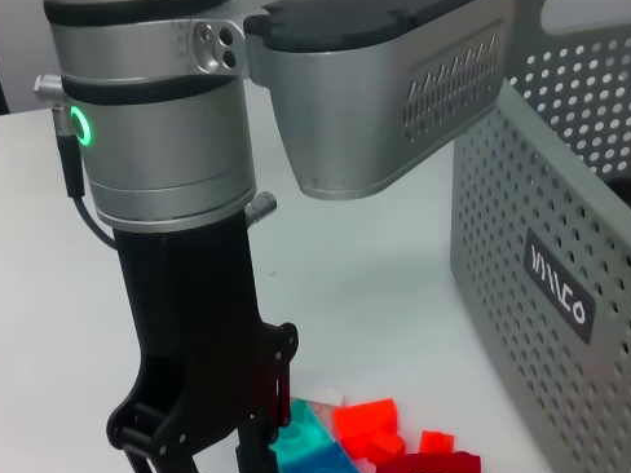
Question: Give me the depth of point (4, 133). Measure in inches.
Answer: 26.7 in

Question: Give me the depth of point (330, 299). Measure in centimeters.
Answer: 47.8 cm

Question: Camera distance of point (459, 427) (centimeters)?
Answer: 39.3 cm

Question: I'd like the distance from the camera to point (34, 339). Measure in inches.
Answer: 18.3 in

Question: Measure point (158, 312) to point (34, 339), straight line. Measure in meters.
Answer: 0.240 m

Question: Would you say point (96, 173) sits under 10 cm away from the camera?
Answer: No

